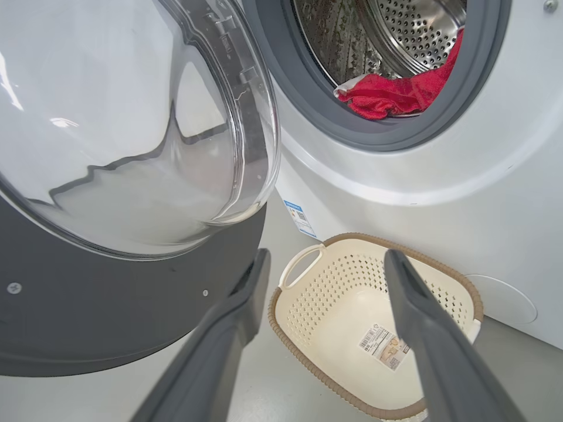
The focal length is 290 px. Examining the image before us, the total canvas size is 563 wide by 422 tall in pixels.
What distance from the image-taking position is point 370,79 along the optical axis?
1.516 ft

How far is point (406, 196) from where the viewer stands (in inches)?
16.20

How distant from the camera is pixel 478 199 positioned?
0.308 metres

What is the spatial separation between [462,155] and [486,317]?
0.328 m

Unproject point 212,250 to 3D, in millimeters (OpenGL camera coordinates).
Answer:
(-80, -48, -347)

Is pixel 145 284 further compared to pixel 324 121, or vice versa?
pixel 324 121

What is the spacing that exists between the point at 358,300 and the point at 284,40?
49.4 centimetres

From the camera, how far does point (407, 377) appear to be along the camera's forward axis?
433 mm

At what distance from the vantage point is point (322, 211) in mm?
615

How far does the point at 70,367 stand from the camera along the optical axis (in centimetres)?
23.2

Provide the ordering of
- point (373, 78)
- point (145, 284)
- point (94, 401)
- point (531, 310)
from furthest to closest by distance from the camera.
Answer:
point (94, 401) > point (373, 78) > point (531, 310) > point (145, 284)

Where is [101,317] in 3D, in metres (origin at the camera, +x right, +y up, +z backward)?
(-0.150, -0.090, -0.250)

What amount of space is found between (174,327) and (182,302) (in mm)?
26

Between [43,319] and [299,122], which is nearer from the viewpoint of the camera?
[43,319]

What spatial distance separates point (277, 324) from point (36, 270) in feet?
1.042

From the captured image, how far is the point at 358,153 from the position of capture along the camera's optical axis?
0.446 metres

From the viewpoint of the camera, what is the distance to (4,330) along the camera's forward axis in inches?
7.94

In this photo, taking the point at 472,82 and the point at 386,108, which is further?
the point at 386,108

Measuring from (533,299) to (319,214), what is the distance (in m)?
0.409

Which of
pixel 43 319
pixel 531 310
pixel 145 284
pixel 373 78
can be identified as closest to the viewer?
pixel 43 319

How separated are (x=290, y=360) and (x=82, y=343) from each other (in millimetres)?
413

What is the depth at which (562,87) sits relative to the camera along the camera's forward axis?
20.5 cm

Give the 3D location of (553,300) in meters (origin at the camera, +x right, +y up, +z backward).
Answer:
(0.345, -0.113, -0.310)
